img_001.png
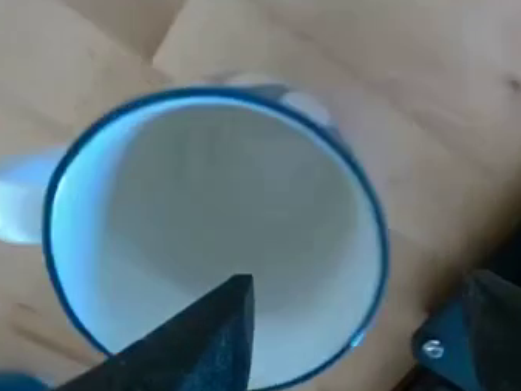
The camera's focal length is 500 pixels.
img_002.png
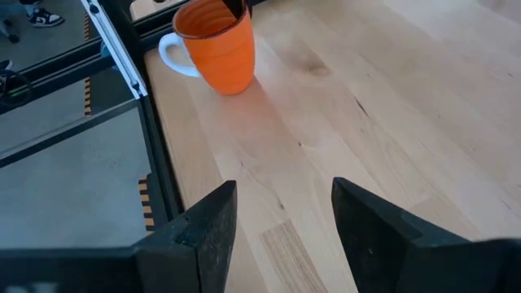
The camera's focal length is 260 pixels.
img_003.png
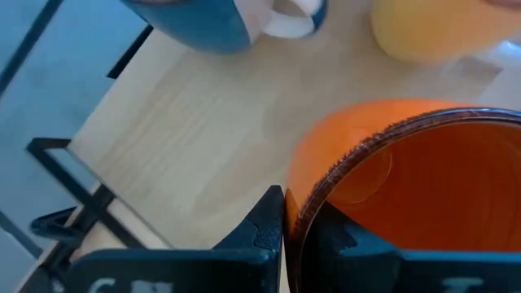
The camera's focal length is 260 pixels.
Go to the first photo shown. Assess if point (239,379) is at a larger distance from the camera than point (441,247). Nope.
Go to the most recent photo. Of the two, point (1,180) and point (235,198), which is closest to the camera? point (235,198)
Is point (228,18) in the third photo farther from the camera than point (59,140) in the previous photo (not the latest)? Nope.
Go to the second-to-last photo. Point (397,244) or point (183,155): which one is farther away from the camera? point (183,155)
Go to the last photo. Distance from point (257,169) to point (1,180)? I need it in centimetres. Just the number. 81.7
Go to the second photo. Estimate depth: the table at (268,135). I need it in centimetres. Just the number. 31.7
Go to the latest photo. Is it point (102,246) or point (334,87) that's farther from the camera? point (102,246)
